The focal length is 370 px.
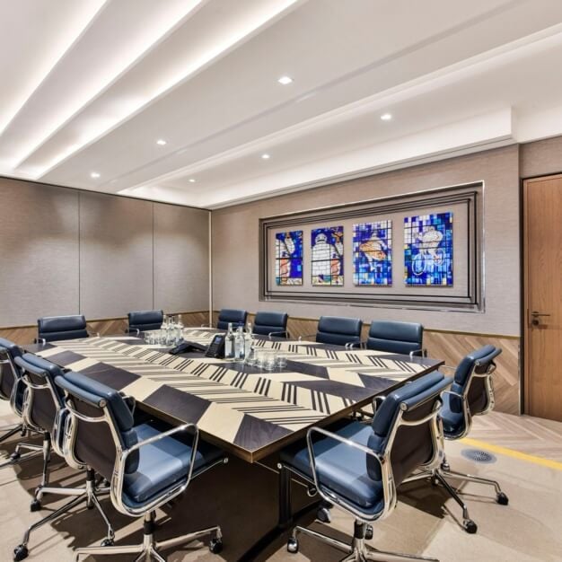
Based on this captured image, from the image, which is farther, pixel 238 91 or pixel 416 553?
pixel 238 91

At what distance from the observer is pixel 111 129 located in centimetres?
359

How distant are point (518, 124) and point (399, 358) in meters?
2.77

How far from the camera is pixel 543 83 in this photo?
10.6ft

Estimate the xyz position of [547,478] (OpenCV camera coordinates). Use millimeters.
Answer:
(1907, 1418, 2678)

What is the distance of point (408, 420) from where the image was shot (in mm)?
1574

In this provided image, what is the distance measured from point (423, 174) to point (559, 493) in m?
3.35

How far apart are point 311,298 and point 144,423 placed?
365 cm

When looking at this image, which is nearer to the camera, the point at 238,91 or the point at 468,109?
the point at 238,91

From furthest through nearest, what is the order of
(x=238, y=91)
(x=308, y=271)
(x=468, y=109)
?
(x=308, y=271) → (x=468, y=109) → (x=238, y=91)

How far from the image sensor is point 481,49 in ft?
7.95

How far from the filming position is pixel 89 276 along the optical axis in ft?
18.6

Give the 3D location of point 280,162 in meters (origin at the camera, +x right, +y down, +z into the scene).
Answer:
(-0.01, -1.70, 5.39)

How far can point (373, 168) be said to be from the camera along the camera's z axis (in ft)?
15.2

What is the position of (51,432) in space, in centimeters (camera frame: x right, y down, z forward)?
(-131, 86, 213)

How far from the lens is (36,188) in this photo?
5180 millimetres

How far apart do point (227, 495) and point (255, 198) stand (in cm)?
477

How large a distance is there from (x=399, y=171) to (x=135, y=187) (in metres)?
3.84

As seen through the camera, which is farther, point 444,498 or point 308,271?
point 308,271

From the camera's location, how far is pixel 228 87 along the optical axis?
2.83 m

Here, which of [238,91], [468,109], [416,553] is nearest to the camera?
[416,553]

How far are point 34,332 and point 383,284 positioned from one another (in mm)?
4797

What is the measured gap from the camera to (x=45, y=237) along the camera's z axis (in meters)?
5.25
